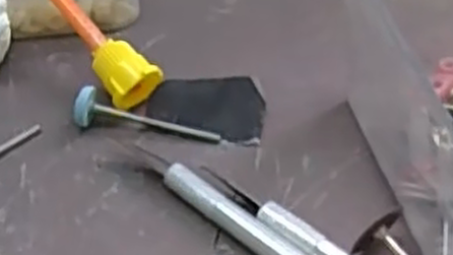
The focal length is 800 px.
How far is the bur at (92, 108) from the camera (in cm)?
25.1
